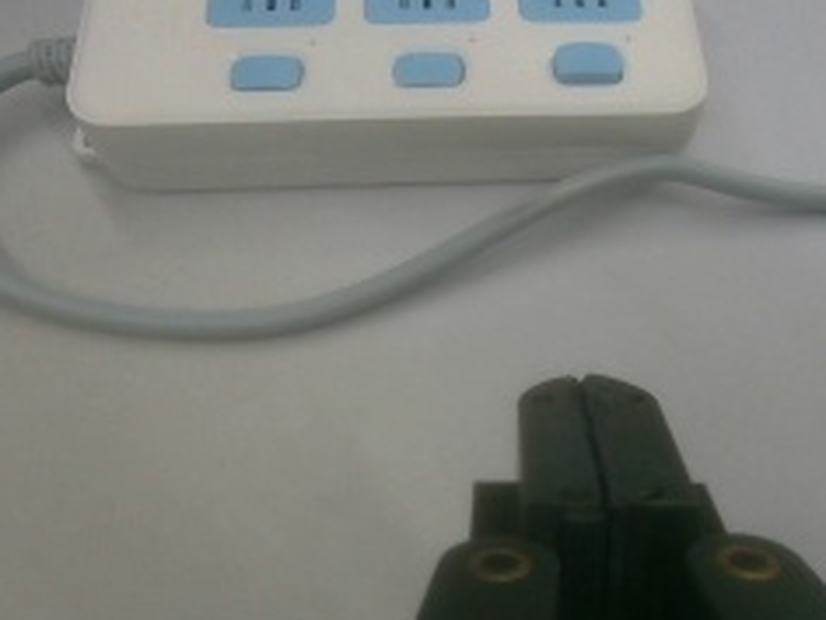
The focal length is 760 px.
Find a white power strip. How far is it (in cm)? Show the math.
Pixel: (264, 78)
Endpoints: (71, 78), (705, 78)
Span in the image = 705 − 71 = 634 px
True span ≈ 16.5 cm
Depth = focal length × true span / span in the image = 760 × 16.5 / 634 = 19.8 cm
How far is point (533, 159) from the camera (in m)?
0.212
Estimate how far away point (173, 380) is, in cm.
19.5
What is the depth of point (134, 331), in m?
0.195
